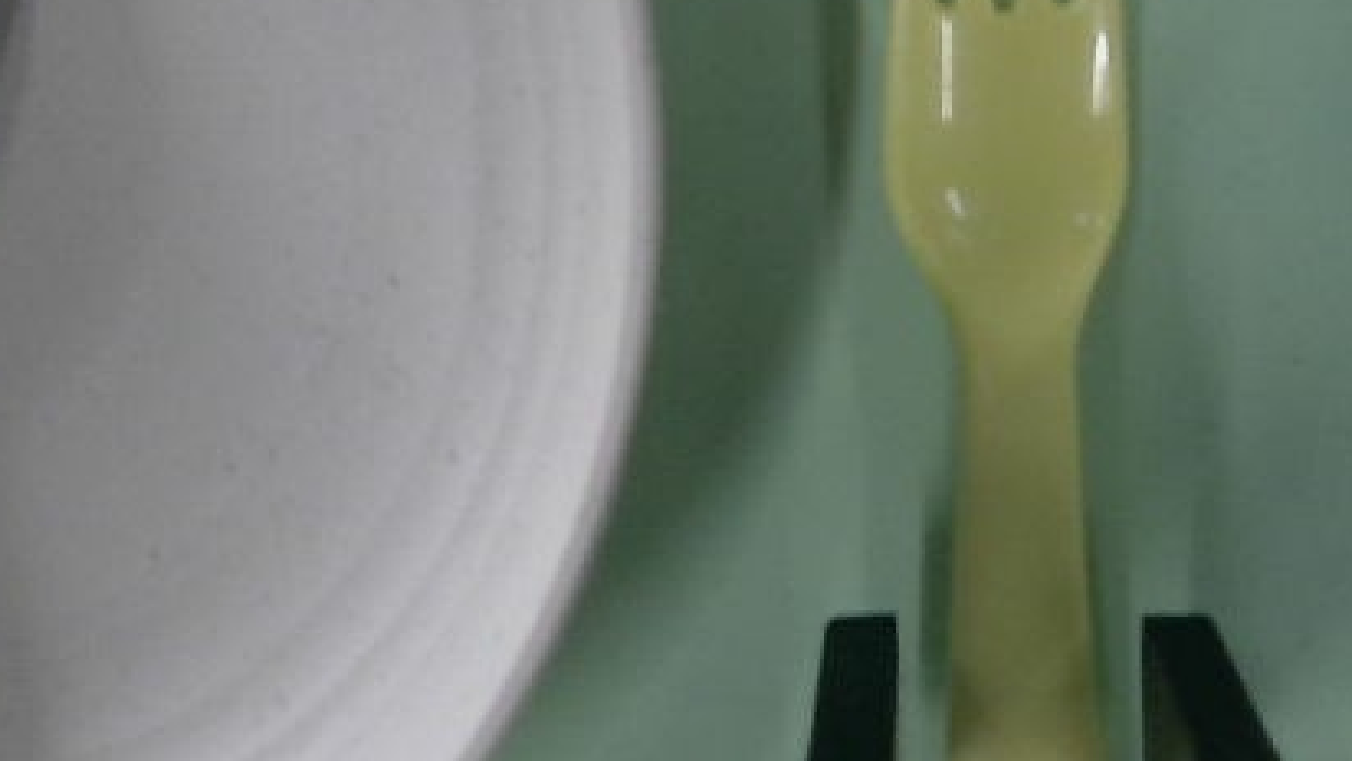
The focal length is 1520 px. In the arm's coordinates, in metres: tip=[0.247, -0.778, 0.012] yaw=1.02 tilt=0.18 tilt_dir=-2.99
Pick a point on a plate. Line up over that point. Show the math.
Plate: pixel (283, 211)
Where the gripper would land: (1019, 713)
Gap right in the image ≈ -0.081 m
Gap up in the image ≈ 0.056 m
Image right, in the arm's axes = (cos(yaw), sin(yaw)) = (cos(1.02), sin(1.02)) = (0.523, 0.852)
Image up, in the arm's axes = (-sin(yaw), cos(yaw)) = (-0.852, 0.523)
Move = gap right × image right + gap up × image up = -0.081 × (0.523, 0.852) + 0.056 × (-0.852, 0.523) = (-0.090, -0.040) m
Target = tip + move = (0.247, -0.778) + (-0.090, -0.040) = (0.157, -0.818) m
Length of the move = √((-0.090)² + (-0.040)²) = 0.098 m
Lined up already (within 0.02 m)? 0.098 ≥ 0.02, so no
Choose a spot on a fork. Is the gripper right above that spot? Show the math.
Fork: pixel (1005, 93)
Where the gripper would land: (1019, 713)
Gap right in the image ≈ 0.001 m
Gap up in the image ≈ 0.066 m
Image right, in the arm's axes = (cos(yaw), sin(yaw)) = (cos(1.02), sin(1.02)) = (0.523, 0.852)
Image up, in the arm's axes = (-sin(yaw), cos(yaw)) = (-0.852, 0.523)
Move = gap right × image right + gap up × image up = 0.001 × (0.523, 0.852) + 0.066 × (-0.852, 0.523) = (-0.056, 0.035) m
Target = tip + move = (0.247, -0.778) + (-0.056, 0.035) = (0.191, -0.743) m
Length of the move = √((-0.056)² + 0.035²) = 0.066 m
Lined up (within 0.02 m)? 0.066 ≥ 0.02, so no
